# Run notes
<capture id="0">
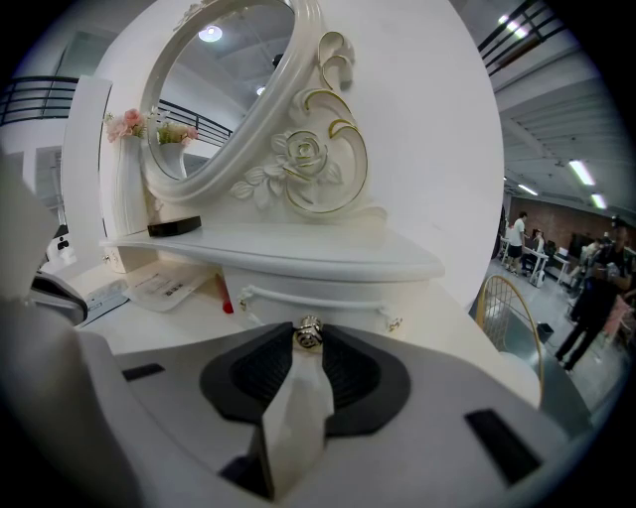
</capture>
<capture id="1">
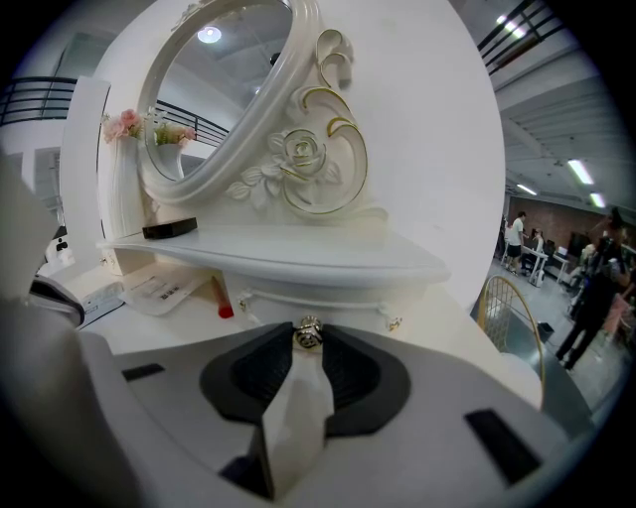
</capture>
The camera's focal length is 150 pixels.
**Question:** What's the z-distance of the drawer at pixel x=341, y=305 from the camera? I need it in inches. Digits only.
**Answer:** 4.2

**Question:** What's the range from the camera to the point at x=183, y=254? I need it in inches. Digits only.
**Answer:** 4.4

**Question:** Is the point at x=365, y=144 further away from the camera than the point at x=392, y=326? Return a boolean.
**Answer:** True

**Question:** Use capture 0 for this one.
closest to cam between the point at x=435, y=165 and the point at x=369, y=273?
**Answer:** point at x=369, y=273

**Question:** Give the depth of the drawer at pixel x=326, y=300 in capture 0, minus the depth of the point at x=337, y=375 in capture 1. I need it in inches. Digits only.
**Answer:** 1.1

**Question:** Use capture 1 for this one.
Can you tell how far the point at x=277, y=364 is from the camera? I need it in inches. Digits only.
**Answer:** 3.1

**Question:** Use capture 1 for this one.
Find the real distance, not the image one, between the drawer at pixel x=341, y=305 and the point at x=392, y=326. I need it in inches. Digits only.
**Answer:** 1.9

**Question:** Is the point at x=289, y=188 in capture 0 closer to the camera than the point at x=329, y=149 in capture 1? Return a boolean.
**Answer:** False

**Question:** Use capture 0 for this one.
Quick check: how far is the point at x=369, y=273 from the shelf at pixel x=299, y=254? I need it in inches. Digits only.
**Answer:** 1.9

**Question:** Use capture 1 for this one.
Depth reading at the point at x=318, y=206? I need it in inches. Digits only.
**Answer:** 7.7

